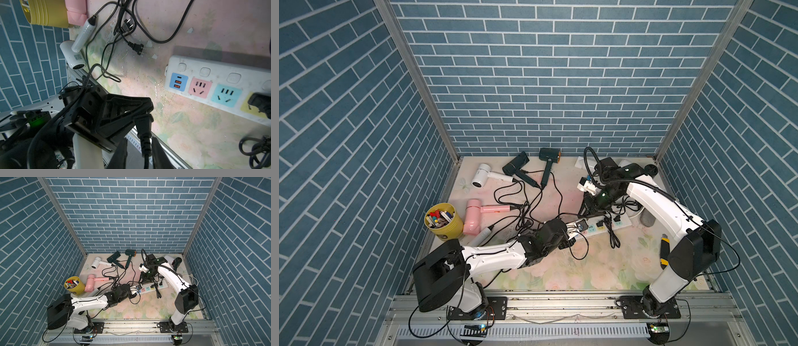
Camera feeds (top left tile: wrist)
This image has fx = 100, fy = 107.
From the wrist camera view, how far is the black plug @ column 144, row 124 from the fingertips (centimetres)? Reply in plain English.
approx 2.4 cm
